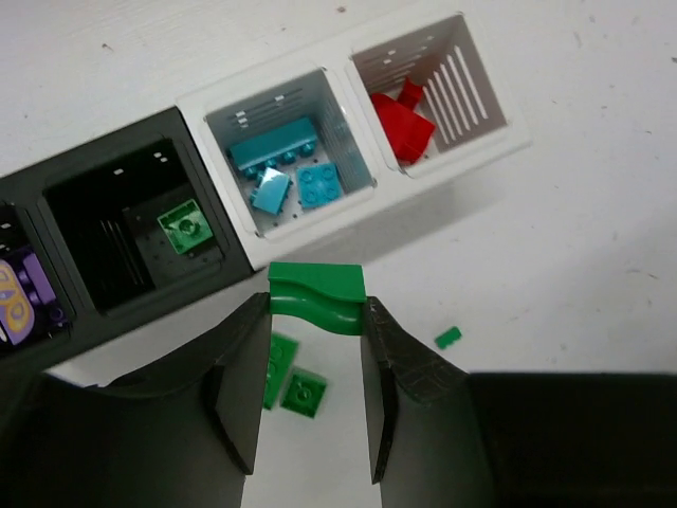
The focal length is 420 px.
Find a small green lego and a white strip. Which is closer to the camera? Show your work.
Small green lego: at (184, 224), depth ≈ 32.1 cm
White strip: at (463, 66), depth ≈ 26.9 cm
Depths: 26.9 < 32.1
Answer: white strip
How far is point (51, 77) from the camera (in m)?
0.347
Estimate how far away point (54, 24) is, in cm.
34.7
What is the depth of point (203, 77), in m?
0.360
